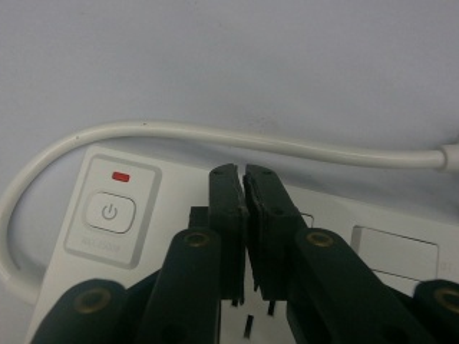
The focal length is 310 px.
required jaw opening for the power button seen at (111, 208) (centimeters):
1.3
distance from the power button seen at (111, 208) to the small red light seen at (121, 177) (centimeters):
1.2
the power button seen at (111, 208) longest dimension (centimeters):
1.9
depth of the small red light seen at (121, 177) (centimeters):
11.7
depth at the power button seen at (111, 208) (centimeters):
11.5
